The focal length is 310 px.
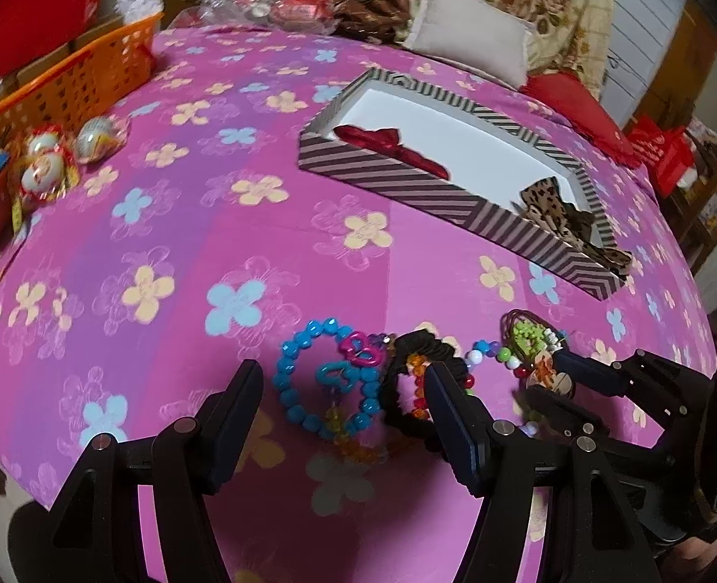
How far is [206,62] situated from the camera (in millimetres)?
353

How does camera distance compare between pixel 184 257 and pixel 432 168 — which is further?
pixel 432 168

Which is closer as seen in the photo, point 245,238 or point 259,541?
point 259,541

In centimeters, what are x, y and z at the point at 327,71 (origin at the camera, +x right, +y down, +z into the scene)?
(-4.3, -33.9, 37.9)

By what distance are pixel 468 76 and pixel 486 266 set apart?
53.6 cm

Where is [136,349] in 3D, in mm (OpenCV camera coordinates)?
(-127, 34, 140)

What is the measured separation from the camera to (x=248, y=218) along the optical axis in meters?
0.202

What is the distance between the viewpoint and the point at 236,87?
12.30 inches

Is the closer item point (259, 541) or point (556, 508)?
point (556, 508)

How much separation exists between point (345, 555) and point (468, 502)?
7.3 cm

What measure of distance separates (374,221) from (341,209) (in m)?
0.026

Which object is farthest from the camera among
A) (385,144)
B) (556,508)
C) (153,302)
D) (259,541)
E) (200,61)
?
(200,61)

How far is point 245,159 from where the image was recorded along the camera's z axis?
235 millimetres

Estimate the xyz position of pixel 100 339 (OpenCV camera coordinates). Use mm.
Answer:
(-157, 29, 135)

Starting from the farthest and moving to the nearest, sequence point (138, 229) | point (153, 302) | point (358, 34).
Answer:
1. point (358, 34)
2. point (138, 229)
3. point (153, 302)

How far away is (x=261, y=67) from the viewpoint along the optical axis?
358mm

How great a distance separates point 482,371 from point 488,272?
3.23 inches

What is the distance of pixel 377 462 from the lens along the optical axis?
13.6 centimetres

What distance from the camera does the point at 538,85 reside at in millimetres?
646

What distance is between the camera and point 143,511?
0.096m

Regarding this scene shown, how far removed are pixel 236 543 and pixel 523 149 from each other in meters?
0.499

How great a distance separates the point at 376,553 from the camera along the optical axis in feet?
0.370

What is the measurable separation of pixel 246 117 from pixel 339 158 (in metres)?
0.144
